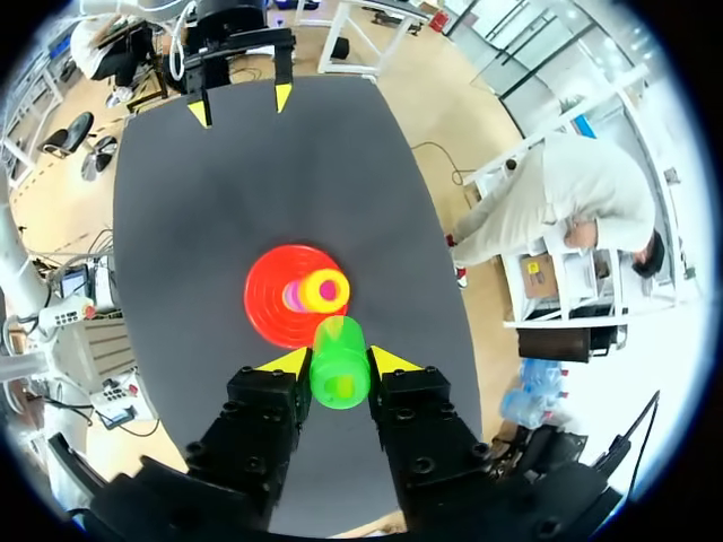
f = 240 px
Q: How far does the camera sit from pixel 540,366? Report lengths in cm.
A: 129.1 centimetres.
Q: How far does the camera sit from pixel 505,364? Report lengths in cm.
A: 140.8 centimetres.
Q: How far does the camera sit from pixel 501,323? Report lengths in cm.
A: 143.2 centimetres.
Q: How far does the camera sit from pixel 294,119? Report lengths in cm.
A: 44.0 centimetres.
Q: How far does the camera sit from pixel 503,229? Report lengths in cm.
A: 84.3 centimetres.
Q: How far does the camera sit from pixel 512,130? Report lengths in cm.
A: 203.0 centimetres.
